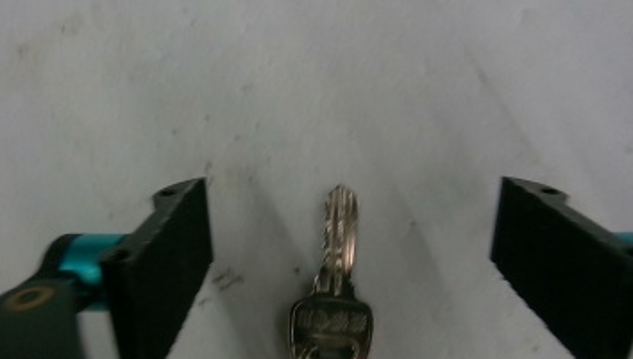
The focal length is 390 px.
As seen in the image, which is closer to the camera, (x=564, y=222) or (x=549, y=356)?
(x=564, y=222)

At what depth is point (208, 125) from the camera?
12.3 centimetres

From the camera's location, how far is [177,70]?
125 mm

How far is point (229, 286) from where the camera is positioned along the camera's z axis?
118 millimetres

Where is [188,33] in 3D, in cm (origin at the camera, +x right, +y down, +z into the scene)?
(-4.2, -4.8, 12.6)

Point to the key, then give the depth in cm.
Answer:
(338,267), 11.5 cm

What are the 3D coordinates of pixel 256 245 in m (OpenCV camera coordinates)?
(-0.019, 0.020, 0.119)

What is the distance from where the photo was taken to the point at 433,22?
12.5 centimetres

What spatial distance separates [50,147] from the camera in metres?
0.123

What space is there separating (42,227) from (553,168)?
6.34 inches

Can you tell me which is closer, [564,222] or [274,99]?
[564,222]

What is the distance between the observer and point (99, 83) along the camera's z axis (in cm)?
12.5

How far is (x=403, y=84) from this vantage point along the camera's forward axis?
0.123 metres

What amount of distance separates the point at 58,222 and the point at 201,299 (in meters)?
0.052

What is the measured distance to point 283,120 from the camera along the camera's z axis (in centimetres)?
12.3
